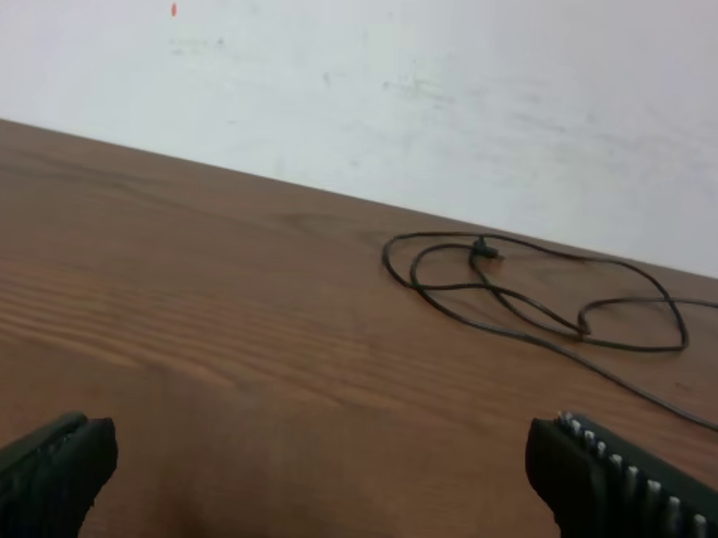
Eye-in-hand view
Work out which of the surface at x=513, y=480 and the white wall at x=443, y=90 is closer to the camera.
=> The surface at x=513, y=480 is the nearer one.
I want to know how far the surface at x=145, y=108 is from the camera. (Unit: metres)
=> It's roughly 0.563 m from the lens.
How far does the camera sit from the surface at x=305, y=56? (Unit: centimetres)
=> About 53.8 cm.
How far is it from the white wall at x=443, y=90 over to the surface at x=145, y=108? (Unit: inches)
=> roughly 13.8 in
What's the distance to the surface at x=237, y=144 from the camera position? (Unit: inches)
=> It's about 23.1 in away.
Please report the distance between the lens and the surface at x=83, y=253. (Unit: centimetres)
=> That's 39.1 cm.
